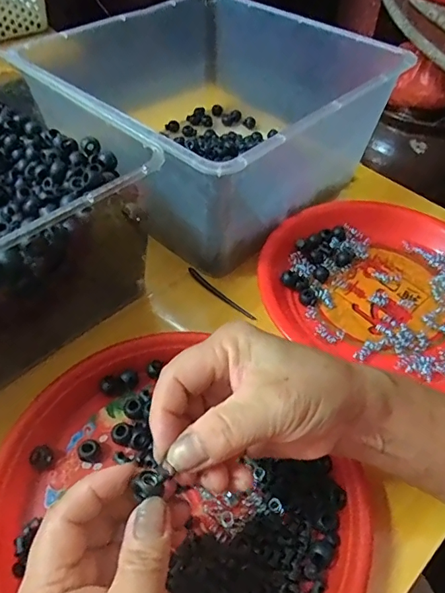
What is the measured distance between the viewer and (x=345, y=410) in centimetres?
22.9

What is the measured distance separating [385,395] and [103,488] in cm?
15.1

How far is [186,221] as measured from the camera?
41.1cm

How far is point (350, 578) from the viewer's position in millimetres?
268

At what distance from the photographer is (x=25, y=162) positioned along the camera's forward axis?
1.350 ft

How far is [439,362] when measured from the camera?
381 millimetres

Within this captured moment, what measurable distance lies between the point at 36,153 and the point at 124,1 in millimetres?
620

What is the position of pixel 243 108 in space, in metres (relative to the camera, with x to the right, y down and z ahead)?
(0.030, -0.270, 0.659)

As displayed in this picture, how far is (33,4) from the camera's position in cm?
81.6

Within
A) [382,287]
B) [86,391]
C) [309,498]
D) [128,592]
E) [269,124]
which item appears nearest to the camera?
[128,592]

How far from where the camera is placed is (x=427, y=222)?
0.485 meters

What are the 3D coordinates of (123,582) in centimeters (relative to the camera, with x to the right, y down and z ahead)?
(-4.2, 12.1, 19.4)

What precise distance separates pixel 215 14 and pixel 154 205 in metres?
0.333

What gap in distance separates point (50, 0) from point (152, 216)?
675 mm

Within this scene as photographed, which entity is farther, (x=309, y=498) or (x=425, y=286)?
(x=425, y=286)

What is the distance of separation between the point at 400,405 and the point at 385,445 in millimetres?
24

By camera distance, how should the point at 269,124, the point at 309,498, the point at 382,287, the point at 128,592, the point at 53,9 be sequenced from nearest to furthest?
the point at 128,592, the point at 309,498, the point at 382,287, the point at 269,124, the point at 53,9

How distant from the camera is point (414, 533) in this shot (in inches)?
11.99

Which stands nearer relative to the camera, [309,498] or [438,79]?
[309,498]

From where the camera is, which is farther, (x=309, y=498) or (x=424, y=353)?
(x=424, y=353)

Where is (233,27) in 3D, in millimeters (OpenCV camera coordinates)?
(14, -349, 596)

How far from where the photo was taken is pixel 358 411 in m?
0.237

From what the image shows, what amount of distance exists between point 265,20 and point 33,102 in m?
0.291
